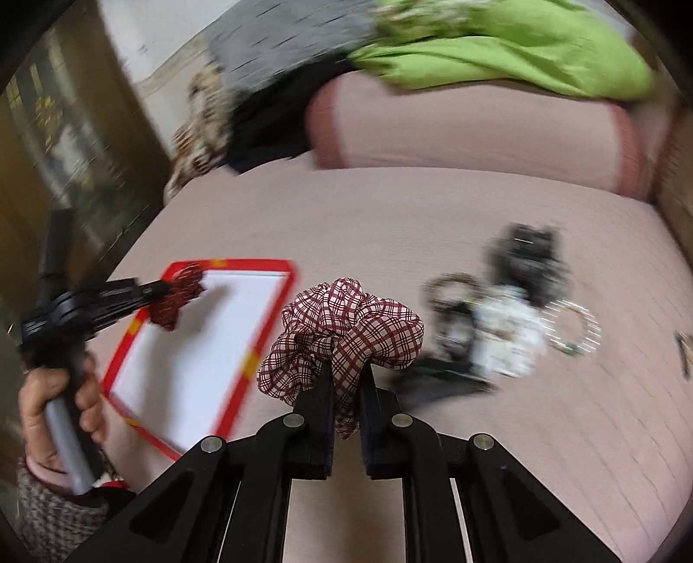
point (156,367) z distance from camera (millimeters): 297
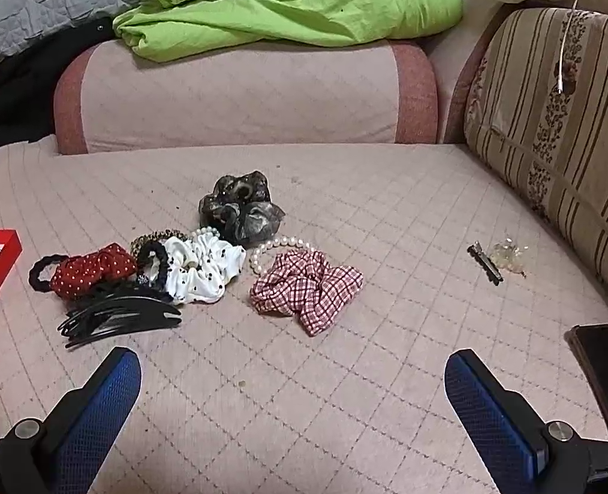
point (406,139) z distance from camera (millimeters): 700
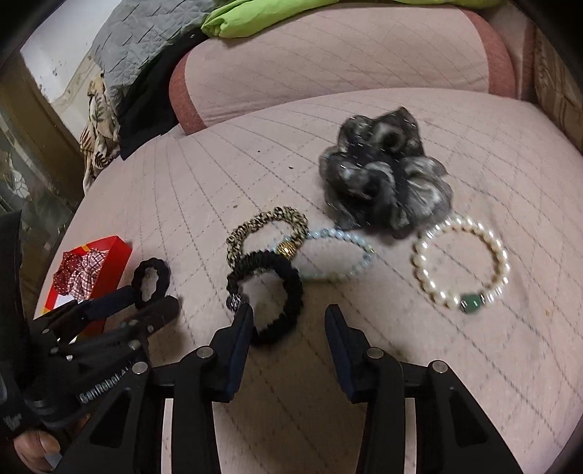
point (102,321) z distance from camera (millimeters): 178
